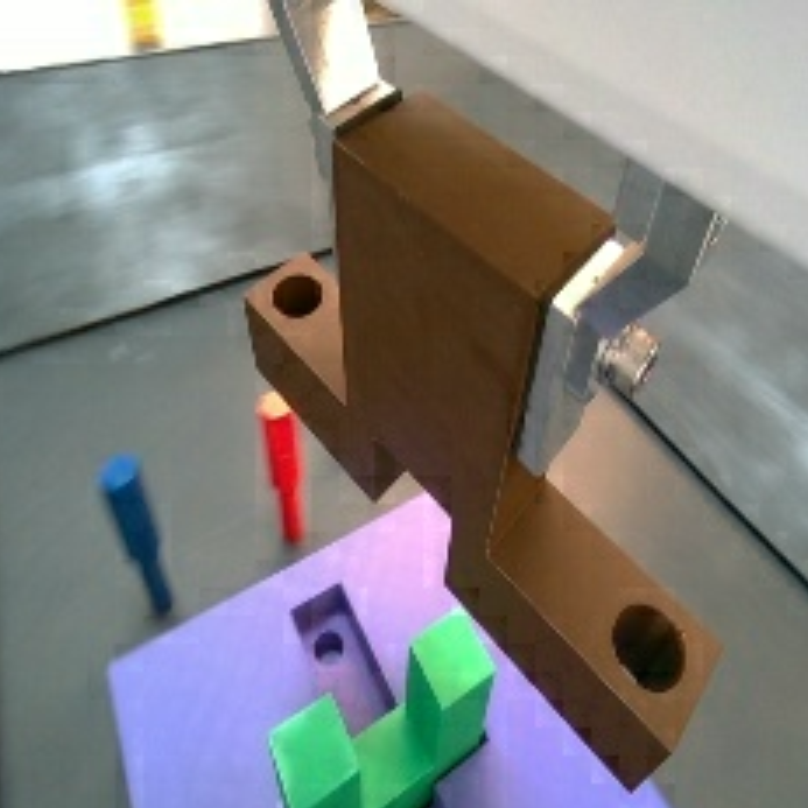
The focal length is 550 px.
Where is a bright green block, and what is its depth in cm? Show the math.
Position in the image: (449, 669)
Endpoints: (421, 633), (476, 742)
Size in pixels = sqrt((476 - 421)**2 + (742 - 633)**2) = 122 px
True size ~ 5.8 cm
Distance = focal length * true size / size in pixels = 550 * 5.8 / 122 = 26.1 cm
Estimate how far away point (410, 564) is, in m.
0.350
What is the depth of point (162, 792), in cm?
26.6
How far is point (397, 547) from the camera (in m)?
0.357
